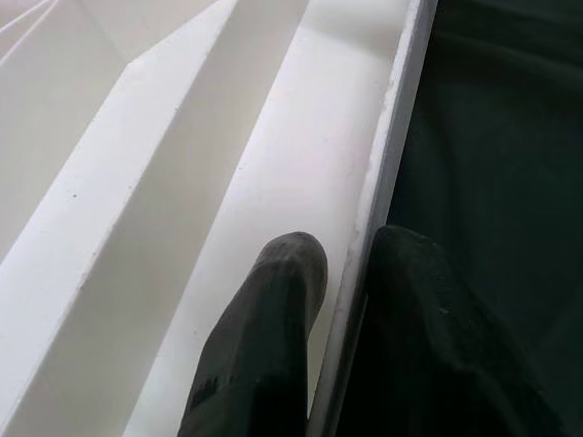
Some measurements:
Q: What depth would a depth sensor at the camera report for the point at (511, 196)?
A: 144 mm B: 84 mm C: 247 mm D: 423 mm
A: A
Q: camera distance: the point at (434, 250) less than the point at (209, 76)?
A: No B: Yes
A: B
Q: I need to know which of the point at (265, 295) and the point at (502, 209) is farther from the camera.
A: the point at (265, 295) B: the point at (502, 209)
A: B
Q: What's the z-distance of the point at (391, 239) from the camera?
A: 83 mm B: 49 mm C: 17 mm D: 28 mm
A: A
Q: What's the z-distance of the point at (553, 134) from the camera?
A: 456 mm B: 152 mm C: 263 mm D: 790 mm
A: B
